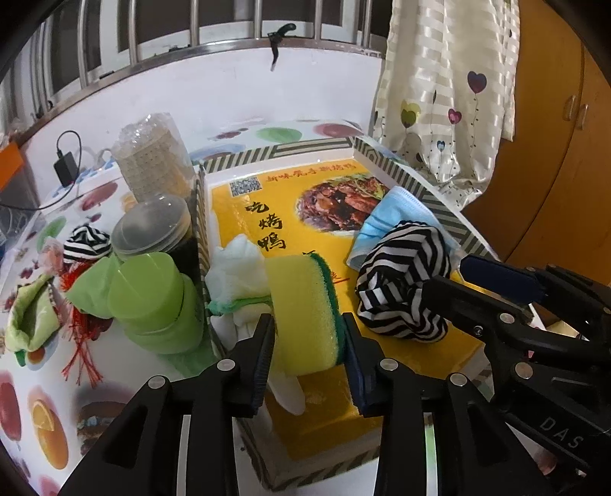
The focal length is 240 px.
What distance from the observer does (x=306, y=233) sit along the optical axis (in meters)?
0.22

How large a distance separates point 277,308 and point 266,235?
0.412ft

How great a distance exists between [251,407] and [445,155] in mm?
750

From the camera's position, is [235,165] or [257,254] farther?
[235,165]

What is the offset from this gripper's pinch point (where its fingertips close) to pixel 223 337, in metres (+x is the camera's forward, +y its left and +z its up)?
(-0.007, 0.046, -0.010)

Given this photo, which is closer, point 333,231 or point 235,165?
point 333,231

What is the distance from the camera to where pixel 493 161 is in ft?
1.46

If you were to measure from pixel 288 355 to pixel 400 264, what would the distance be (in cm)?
9.3

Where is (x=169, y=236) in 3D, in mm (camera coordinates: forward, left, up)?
(142, 93, 16)

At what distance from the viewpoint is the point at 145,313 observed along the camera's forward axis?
0.333 feet

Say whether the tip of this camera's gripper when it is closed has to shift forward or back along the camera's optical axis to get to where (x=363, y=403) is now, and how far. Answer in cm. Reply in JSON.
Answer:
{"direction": "back", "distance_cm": 6.5}

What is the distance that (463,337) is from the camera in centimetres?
14.9

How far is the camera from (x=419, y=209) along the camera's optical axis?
0.17 meters

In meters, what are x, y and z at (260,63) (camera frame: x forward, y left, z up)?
(0.378, 0.098, 0.432)

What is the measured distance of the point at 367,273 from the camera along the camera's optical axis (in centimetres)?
15.4

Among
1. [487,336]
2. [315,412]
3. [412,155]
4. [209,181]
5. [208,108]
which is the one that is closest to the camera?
[487,336]

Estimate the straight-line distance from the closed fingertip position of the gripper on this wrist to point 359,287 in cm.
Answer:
5.2

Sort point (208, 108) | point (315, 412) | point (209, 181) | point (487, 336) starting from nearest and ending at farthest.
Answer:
1. point (487, 336)
2. point (315, 412)
3. point (209, 181)
4. point (208, 108)

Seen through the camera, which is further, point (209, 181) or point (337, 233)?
point (209, 181)

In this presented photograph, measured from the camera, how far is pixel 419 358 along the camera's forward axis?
5.56 inches

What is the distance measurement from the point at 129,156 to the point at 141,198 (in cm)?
4.4

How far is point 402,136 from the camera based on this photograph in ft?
1.77

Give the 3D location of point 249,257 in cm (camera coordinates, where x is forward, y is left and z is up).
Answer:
(14.1, 3.4, 0.1)

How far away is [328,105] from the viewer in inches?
19.96

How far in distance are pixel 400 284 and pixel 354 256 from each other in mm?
48

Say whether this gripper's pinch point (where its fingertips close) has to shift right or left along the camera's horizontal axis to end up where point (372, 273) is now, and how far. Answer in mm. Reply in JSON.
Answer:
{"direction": "right", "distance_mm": 44}

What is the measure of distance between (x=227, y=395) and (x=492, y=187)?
993mm
